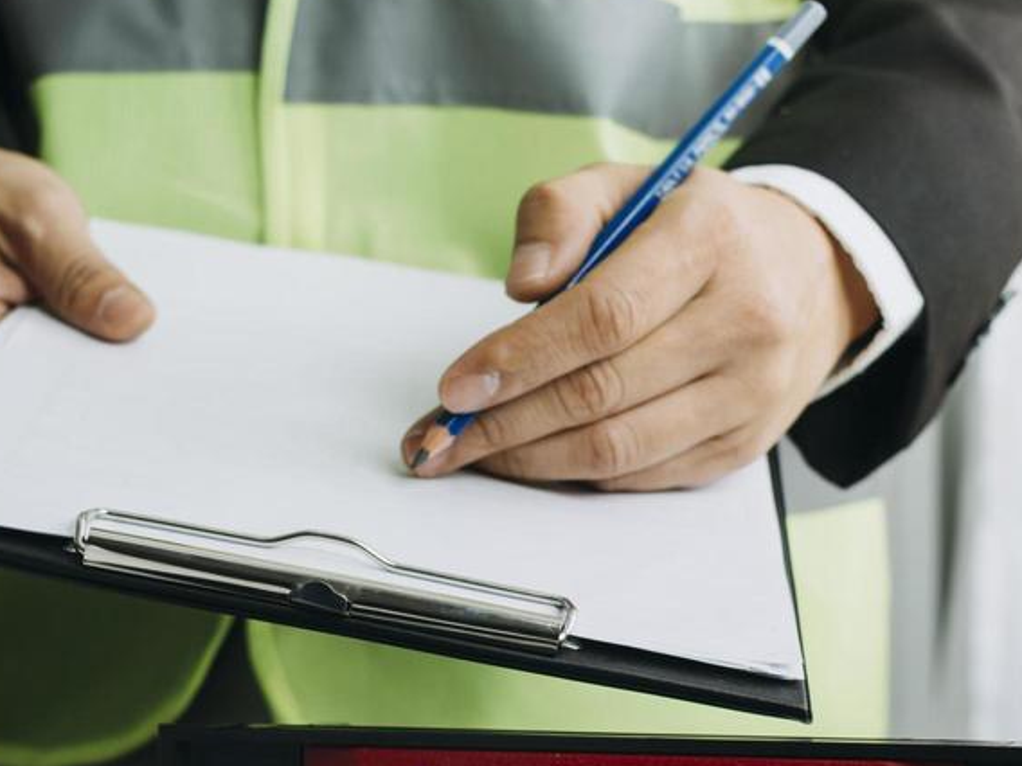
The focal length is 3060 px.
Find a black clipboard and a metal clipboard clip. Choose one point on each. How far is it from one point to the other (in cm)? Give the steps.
Black clipboard: at (333, 597), depth ≈ 70.6 cm
Metal clipboard clip: at (326, 576), depth ≈ 70.1 cm
Difference in the image plane ≈ 0.6 cm
Depth difference = 70.6 - 70.1 = 0.5 cm
Distance = sqrt(difference in the image plane^2 + depth difference^2) = sqrt(0.6^2 + 0.5^2) = 0.8 cm
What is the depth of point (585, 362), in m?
0.789
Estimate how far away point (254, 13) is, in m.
1.036
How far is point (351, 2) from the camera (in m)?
1.031
